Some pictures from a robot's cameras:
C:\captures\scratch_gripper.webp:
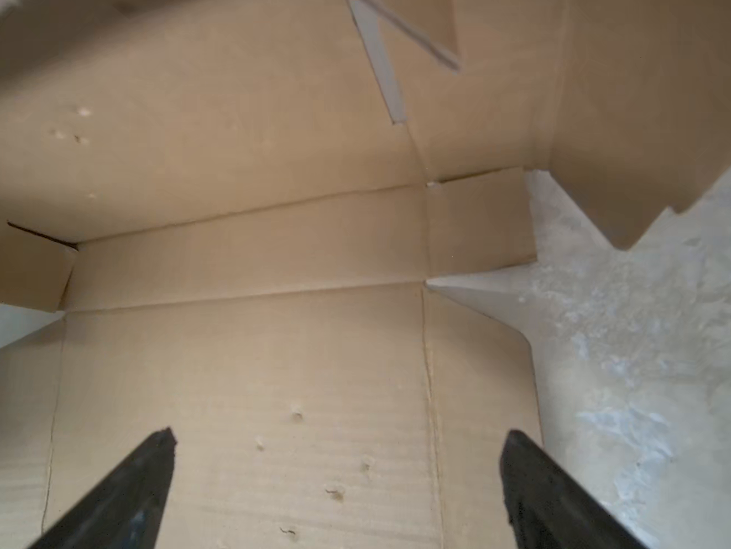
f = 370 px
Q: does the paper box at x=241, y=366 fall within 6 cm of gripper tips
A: No
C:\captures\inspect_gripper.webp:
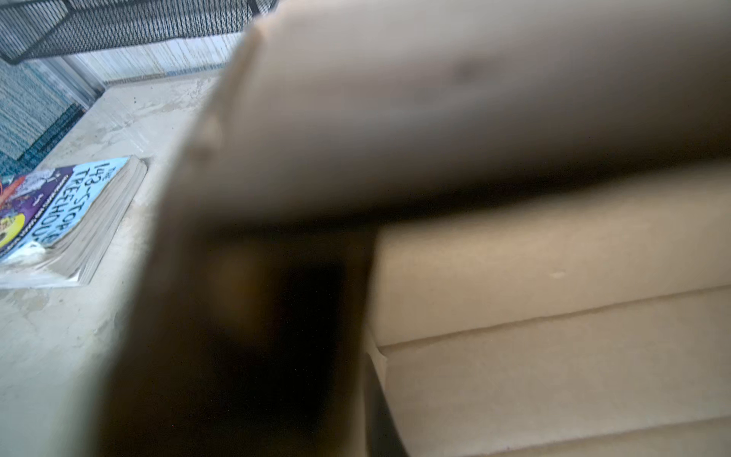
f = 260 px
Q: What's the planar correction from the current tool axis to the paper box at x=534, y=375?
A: Right: 10.0 cm and down: 4.3 cm
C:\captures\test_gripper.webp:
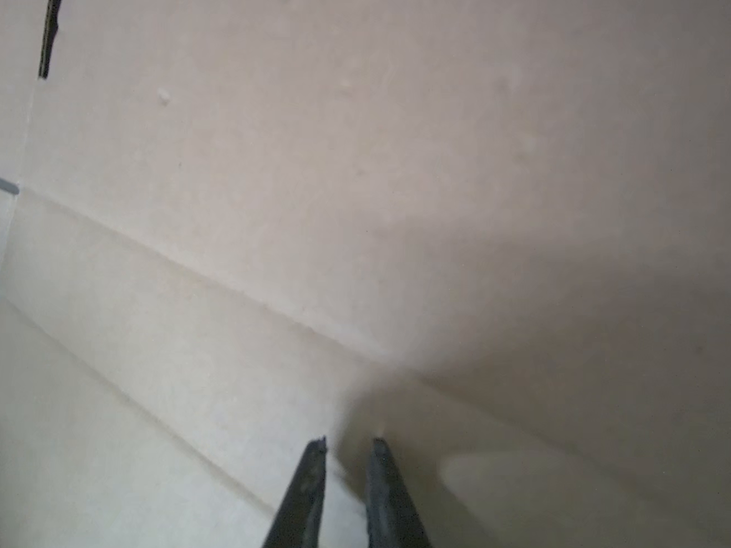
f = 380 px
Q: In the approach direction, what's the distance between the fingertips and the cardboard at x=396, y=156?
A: 3.5 cm
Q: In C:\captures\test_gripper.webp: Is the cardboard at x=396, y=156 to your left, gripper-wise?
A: No
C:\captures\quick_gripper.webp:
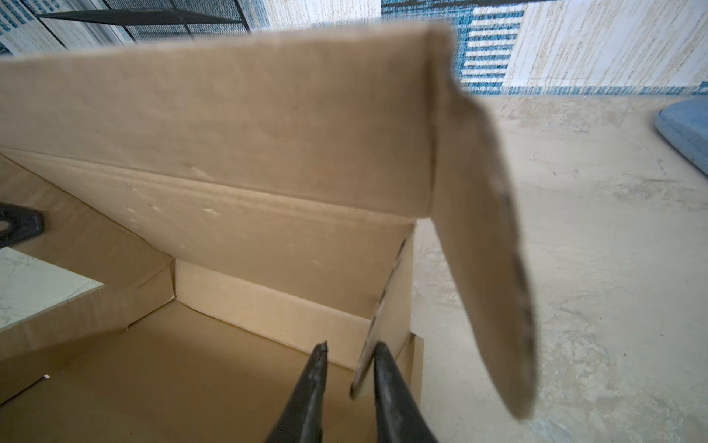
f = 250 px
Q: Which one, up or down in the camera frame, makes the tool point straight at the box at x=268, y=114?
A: Up
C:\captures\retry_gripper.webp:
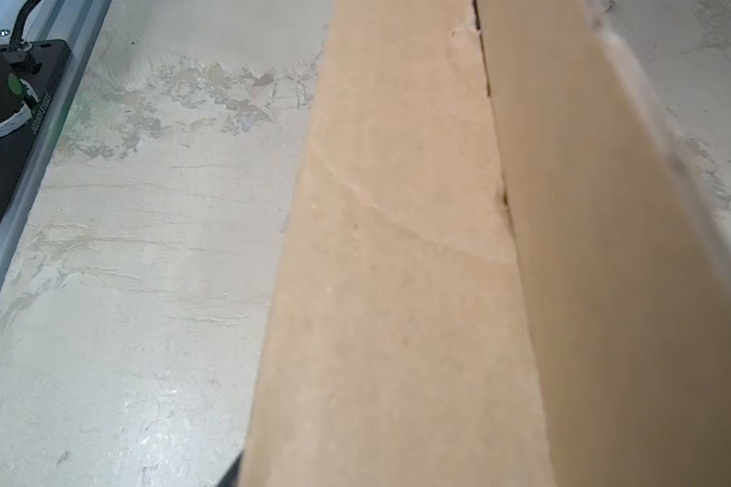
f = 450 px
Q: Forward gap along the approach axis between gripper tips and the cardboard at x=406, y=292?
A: 0.8 cm
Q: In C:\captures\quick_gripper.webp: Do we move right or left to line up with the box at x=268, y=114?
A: Left
